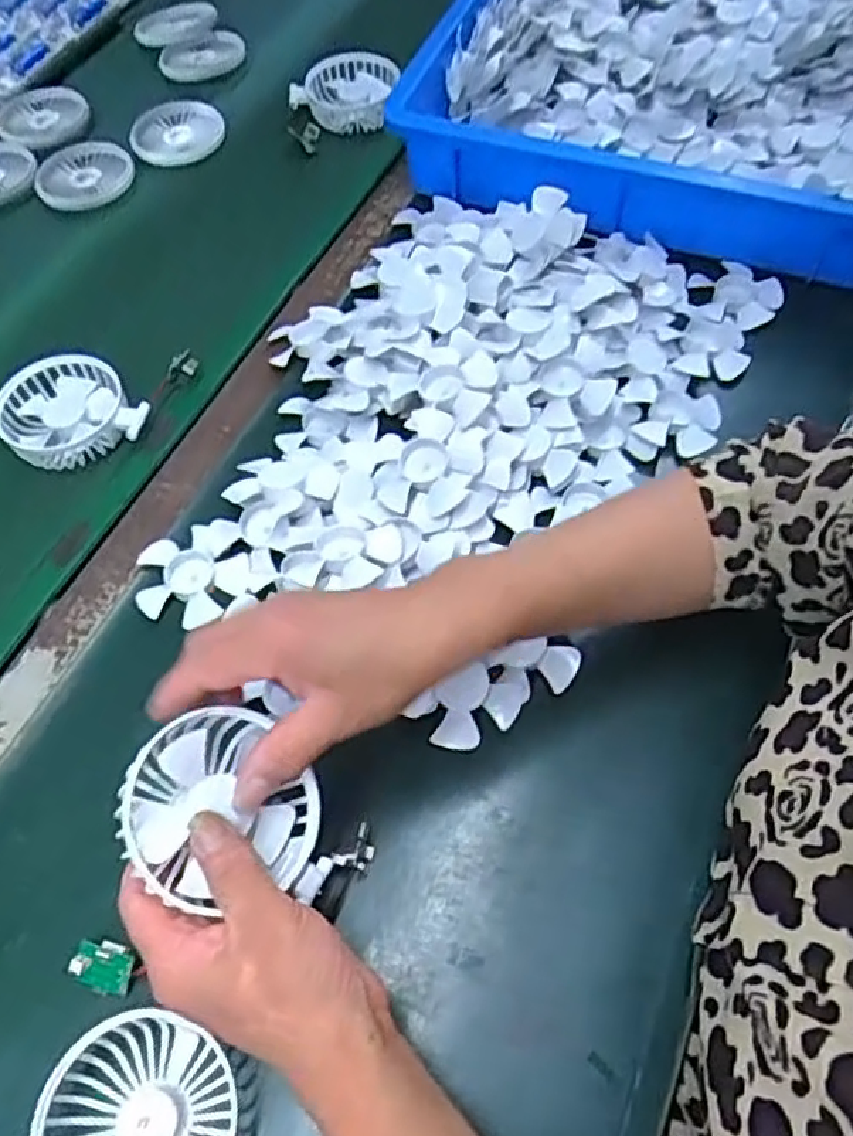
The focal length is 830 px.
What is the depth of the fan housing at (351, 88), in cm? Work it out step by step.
Endpoints: (289, 87), (394, 87)
Real size ≈ 10.5 cm
Apparent size = 394 - 289 = 105 px
Depth = focal length * real size / apparent size = 830 * 10.5 / 105 = 83.0 cm
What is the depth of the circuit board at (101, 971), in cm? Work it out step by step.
Endpoints: (72, 955), (133, 977)
Real size ≈ 3.3 cm
Apparent size = sqrt((133 - 72)^2 + (977 - 955)^2) = 65 px
Depth = focal length * real size / apparent size = 830 * 3.3 / 65 = 42.1 cm
